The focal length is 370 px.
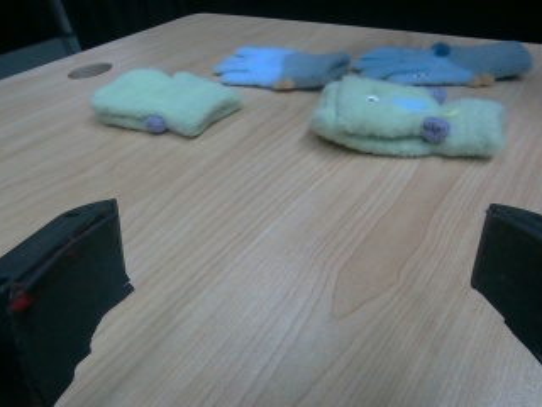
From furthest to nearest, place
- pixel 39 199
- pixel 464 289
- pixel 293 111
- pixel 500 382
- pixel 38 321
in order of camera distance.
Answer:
1. pixel 293 111
2. pixel 39 199
3. pixel 464 289
4. pixel 500 382
5. pixel 38 321

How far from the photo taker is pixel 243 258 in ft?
0.568

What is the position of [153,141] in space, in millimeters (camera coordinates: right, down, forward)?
(-87, -46, 270)

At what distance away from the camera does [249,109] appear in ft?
0.980

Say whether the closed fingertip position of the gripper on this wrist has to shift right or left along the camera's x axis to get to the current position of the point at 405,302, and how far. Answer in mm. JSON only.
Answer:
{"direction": "right", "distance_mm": 47}

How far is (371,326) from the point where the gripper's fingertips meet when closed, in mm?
57

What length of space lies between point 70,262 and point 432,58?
336mm

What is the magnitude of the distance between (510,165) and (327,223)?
117mm

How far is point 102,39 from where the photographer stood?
1.519m

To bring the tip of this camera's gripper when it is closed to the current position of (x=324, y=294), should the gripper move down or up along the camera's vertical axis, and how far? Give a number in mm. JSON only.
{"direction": "down", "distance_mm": 30}

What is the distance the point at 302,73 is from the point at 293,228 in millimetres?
178

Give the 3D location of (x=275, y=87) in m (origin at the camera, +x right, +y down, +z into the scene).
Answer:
(0.004, -0.100, 0.318)

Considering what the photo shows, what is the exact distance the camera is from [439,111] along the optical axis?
23.1cm

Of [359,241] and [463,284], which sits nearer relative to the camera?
[463,284]

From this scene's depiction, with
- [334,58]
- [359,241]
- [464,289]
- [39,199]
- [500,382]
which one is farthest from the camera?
[334,58]

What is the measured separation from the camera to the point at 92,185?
232mm

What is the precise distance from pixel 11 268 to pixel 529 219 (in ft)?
0.331

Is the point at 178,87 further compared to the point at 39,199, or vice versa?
the point at 178,87

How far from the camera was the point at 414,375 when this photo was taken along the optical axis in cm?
12.6

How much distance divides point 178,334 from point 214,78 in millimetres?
277

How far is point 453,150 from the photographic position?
8.76 inches

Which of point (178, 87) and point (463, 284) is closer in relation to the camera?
point (463, 284)

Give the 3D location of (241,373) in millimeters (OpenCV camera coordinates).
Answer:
(-11, 61, 130)

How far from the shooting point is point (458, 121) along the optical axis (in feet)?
0.737

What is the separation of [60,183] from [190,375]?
168mm

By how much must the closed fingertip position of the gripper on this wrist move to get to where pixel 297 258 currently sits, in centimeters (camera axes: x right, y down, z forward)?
(0.5, 1.8, 5.7)

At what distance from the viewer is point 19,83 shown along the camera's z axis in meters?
0.403
